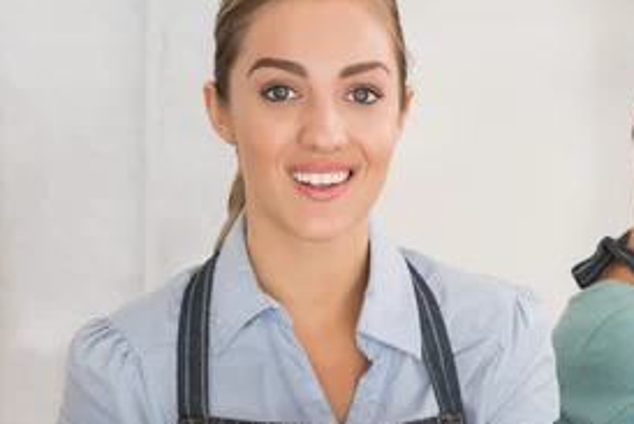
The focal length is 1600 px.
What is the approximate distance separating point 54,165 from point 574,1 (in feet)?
5.14

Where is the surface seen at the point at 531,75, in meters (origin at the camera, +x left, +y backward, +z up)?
(-0.57, -4.26, 0.36)

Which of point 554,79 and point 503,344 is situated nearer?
point 503,344

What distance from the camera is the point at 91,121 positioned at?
339cm

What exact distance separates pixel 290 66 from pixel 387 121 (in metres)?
0.11

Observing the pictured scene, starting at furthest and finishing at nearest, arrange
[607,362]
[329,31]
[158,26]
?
[158,26], [607,362], [329,31]

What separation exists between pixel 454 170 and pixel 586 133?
0.37m

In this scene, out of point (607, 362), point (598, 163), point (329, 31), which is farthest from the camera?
point (598, 163)

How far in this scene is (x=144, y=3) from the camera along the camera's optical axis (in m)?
3.39

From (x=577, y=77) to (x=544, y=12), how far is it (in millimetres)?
192

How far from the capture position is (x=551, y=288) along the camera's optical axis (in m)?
4.30

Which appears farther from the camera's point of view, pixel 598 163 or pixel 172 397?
pixel 598 163

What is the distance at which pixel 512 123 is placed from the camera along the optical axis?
14.0 ft

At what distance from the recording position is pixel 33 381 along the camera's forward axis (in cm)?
341

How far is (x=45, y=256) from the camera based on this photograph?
3.40 m

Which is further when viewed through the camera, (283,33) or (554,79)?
(554,79)

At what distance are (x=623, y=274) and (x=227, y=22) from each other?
28.4 inches

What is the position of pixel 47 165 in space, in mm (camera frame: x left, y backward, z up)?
(558, -3387, 95)

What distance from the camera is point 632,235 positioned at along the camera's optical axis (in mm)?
2193

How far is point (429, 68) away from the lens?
4.29m

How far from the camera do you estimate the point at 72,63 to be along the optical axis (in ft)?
11.1

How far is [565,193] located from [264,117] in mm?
2765

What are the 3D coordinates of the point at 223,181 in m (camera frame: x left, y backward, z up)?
(0.19, -3.37, 0.06)
